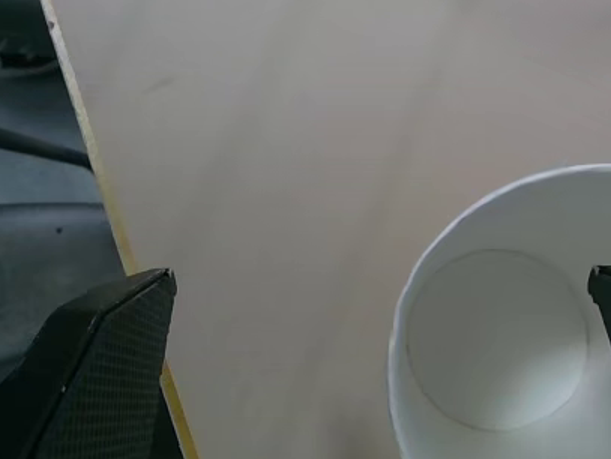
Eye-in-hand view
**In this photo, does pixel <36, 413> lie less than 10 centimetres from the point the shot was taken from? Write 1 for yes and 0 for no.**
1

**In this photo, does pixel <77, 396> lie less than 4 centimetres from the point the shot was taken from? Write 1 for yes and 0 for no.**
0

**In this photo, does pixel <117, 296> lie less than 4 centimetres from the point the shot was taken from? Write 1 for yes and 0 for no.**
0

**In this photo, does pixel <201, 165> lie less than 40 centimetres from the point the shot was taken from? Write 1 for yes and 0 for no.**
1

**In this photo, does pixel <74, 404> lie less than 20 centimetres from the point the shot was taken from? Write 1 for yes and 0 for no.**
1

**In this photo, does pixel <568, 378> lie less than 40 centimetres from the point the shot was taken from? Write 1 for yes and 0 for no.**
1

